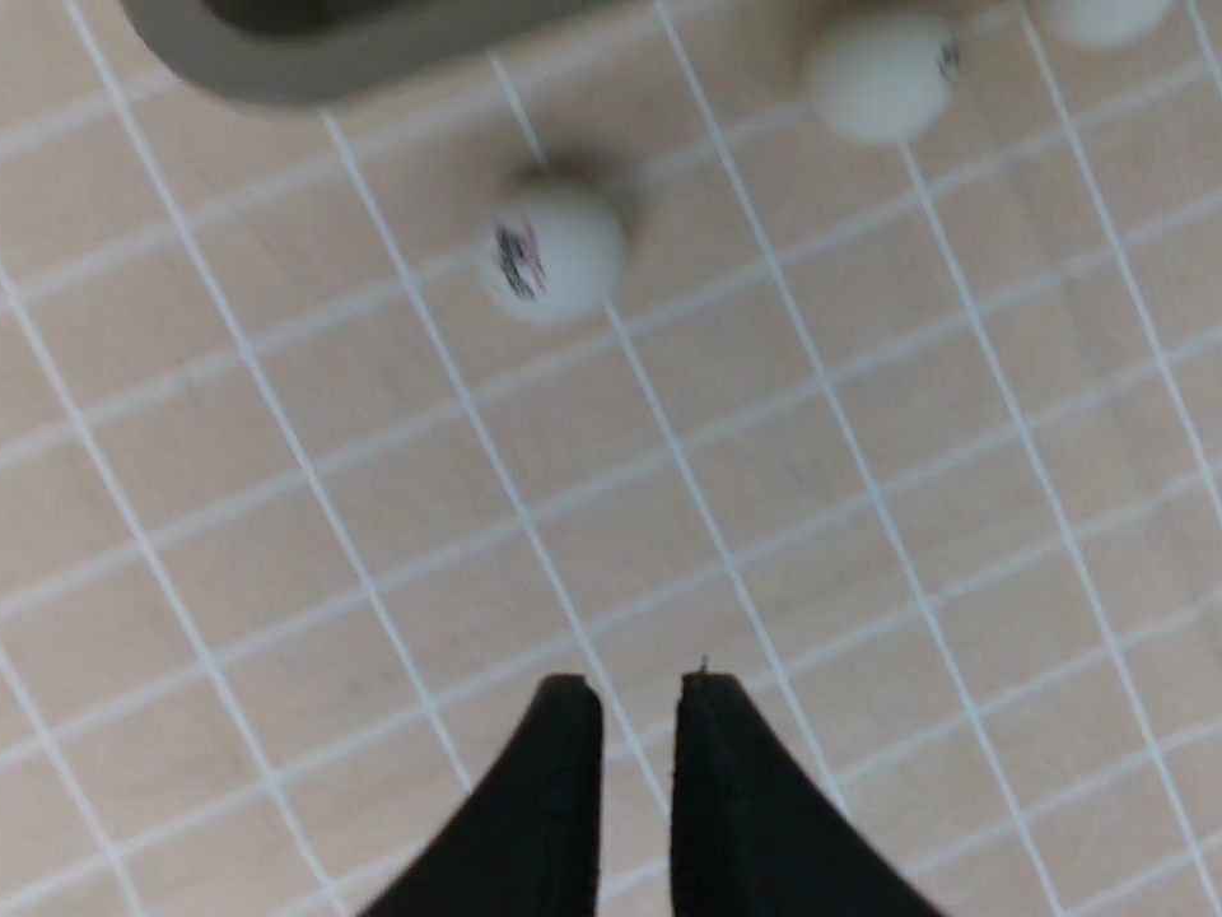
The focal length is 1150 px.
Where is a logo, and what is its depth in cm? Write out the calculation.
Location: (518, 246)
Edges: (509, 227), (529, 300)
Span in pixels = √((529 - 509)² + (300 - 227)²) = 76 px
Physical span ≈ 1.8 cm
Depth = focal length · physical span / span in pixels = 1150 · 1.8 / 76 = 27.2 cm
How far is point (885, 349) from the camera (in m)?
0.338
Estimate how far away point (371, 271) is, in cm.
31.9
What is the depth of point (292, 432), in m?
0.320
